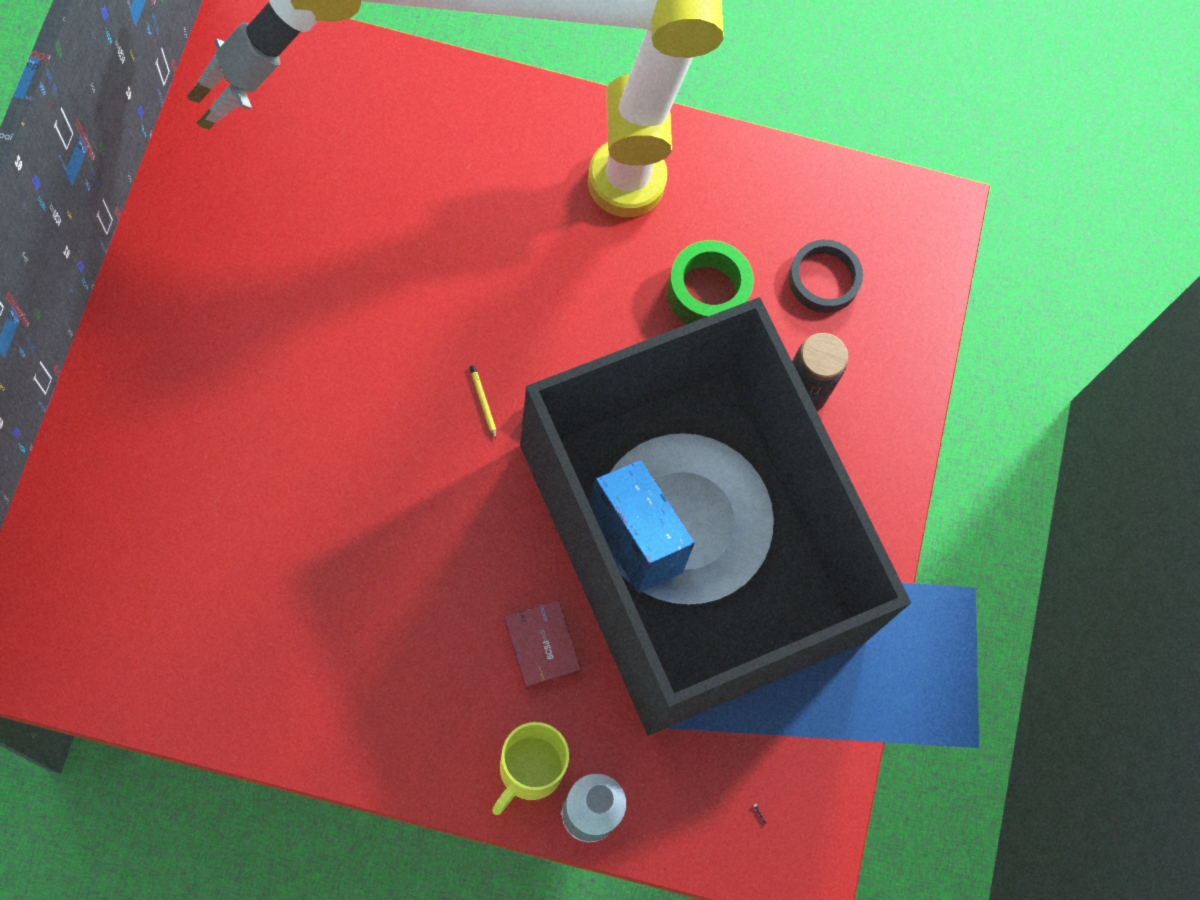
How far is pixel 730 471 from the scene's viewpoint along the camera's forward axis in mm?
2098

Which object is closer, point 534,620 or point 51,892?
point 534,620

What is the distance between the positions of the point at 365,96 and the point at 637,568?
30.12 inches

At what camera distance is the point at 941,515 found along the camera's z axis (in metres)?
2.805

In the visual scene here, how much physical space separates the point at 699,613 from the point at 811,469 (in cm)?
23.4

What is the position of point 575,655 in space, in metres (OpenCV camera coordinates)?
(-0.030, 0.249, 1.998)

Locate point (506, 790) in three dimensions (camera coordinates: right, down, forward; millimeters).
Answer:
(-106, 387, 1878)

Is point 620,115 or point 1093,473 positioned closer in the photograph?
point 620,115

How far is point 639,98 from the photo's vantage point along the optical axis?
197.0cm

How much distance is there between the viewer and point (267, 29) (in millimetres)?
1927

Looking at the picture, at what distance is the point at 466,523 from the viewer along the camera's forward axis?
2.065 metres

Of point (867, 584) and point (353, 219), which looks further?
point (353, 219)

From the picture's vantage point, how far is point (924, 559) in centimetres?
277.9

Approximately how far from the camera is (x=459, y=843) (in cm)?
257.5

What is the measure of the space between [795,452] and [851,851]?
48.3 cm

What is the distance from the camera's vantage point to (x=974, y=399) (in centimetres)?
287.6

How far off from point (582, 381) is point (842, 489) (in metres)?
0.326
